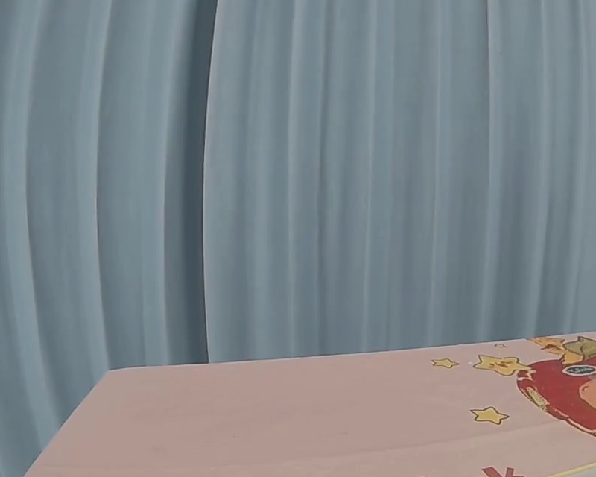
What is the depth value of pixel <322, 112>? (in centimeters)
The depth is 108.1 centimeters.
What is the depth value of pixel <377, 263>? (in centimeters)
The depth is 107.4 centimeters.
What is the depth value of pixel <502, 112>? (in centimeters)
The depth is 111.9 centimeters.
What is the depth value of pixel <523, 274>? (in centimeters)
The depth is 114.7 centimeters.
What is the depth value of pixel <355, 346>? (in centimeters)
The depth is 106.0 centimeters.
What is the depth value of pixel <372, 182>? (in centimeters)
The depth is 106.3 centimeters.
